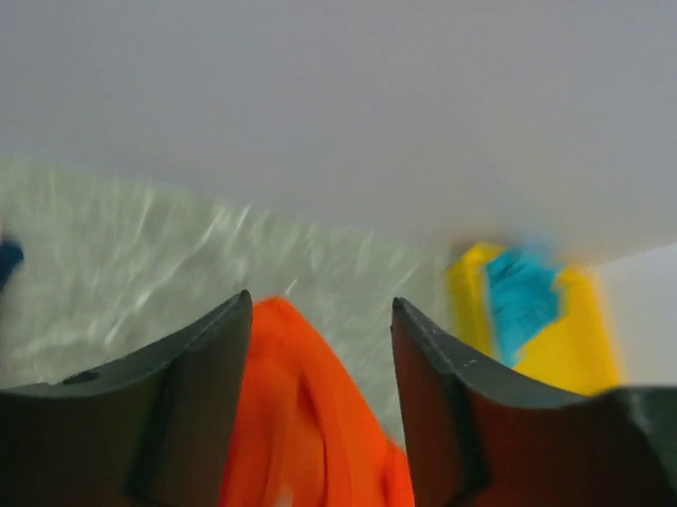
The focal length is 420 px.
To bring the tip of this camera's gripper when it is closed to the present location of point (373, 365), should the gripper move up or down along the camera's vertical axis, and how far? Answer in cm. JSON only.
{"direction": "down", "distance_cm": 11.9}

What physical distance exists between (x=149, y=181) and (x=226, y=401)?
0.37 m

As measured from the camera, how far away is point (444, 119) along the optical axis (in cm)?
37.7

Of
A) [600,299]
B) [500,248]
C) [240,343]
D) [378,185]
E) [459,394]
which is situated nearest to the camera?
[459,394]

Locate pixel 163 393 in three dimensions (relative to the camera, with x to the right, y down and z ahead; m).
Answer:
(-0.032, 0.026, 0.077)

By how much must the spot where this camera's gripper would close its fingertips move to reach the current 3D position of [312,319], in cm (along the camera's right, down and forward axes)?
(-2.3, 5.6, 33.5)

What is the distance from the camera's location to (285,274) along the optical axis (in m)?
0.48

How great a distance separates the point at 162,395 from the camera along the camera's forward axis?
0.08 metres

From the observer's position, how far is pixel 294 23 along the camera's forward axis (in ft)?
0.90

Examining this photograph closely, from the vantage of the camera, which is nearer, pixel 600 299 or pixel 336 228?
pixel 336 228

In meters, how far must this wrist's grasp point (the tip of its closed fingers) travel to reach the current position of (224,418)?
0.05

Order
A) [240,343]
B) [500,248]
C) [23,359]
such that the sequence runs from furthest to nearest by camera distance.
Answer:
[500,248], [23,359], [240,343]

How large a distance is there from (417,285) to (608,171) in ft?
0.91

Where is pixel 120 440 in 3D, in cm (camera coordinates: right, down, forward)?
(-3.3, 2.8, 6.2)

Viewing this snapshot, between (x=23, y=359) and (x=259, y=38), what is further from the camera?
(x=23, y=359)

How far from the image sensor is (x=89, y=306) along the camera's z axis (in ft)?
1.18

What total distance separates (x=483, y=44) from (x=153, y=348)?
0.31m

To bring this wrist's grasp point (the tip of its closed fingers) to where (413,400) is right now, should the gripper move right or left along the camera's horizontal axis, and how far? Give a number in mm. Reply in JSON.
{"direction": "right", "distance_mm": 26}

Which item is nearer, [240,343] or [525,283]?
[240,343]

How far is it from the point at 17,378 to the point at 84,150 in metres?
0.20

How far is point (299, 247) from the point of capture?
506 millimetres

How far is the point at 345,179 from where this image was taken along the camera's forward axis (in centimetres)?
45.6

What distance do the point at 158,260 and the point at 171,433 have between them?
1.166 ft

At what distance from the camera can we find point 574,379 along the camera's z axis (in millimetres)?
758

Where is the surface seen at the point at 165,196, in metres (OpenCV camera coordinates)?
(-0.179, -0.062, 0.430)

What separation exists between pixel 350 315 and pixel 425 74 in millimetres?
295

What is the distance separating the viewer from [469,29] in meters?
0.29
